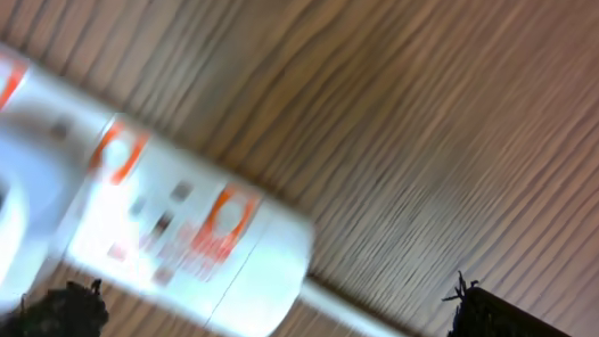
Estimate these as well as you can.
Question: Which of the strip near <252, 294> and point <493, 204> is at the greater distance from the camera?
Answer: point <493, 204>

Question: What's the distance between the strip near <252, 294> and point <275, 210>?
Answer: 4.1 cm

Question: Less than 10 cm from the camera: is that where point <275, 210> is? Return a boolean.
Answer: false

